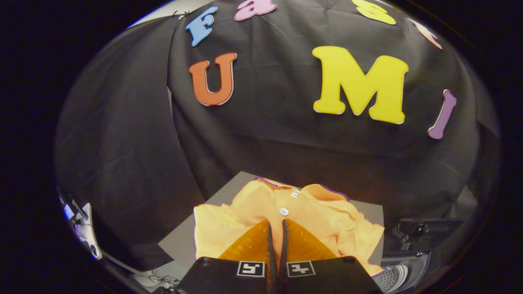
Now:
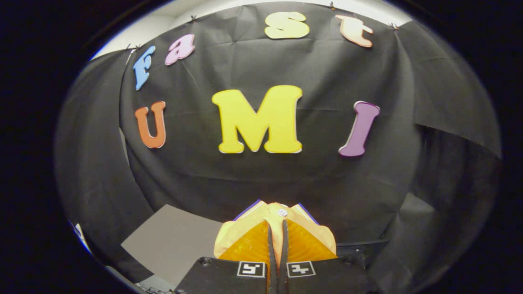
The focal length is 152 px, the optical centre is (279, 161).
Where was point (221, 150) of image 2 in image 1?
[315, 108]
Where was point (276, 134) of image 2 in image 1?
[383, 100]
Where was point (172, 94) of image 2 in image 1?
[247, 47]
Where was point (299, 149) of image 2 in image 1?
[402, 120]
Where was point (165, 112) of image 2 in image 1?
[237, 64]
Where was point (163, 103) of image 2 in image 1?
[234, 55]
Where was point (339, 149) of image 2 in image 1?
[428, 129]
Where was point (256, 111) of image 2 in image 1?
[365, 72]
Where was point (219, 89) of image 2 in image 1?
[320, 45]
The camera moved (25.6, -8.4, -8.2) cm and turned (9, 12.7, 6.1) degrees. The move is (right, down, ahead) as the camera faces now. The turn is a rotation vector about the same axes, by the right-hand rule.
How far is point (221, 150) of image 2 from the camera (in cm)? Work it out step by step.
In image 1: (315, 108)
Lens distortion: too large to triangulate
Depth ≈ 64.3 cm
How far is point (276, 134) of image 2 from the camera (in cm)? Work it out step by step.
In image 1: (383, 100)
Lens distortion: too large to triangulate
Depth ≈ 59.0 cm
